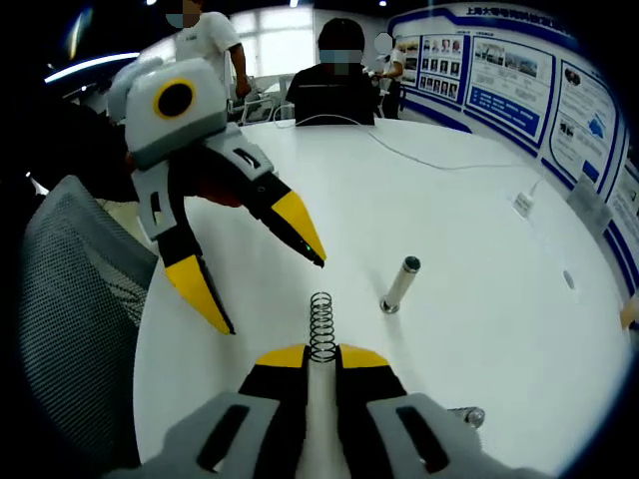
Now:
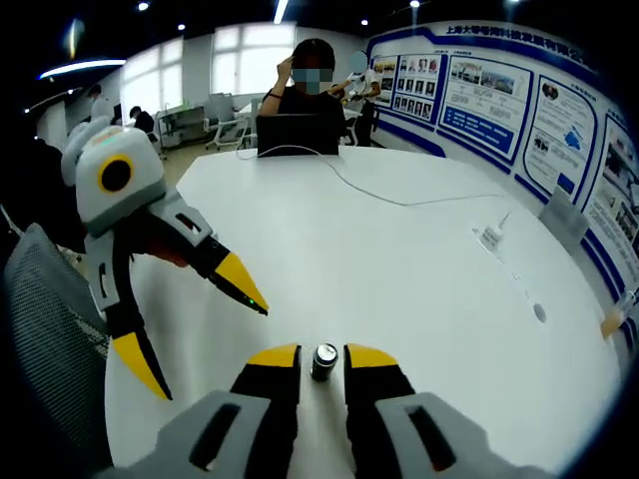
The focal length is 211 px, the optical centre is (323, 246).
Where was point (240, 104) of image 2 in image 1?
[262, 86]
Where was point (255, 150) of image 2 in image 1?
[292, 120]
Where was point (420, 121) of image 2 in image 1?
[447, 101]
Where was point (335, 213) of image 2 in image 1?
[381, 171]
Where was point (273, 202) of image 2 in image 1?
[319, 161]
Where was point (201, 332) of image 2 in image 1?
[256, 273]
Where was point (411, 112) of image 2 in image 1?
[437, 92]
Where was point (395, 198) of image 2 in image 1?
[434, 162]
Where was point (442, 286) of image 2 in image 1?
[485, 239]
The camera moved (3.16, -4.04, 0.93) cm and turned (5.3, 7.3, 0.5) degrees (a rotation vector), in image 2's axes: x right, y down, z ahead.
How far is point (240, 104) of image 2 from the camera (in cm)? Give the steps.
In image 1: (262, 86)
Lens distortion: too large to triangulate
Estimated depth ~ 334.7 cm
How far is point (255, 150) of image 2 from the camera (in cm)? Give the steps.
In image 1: (292, 120)
Lens distortion: too large to triangulate
Estimated depth ~ 56.4 cm
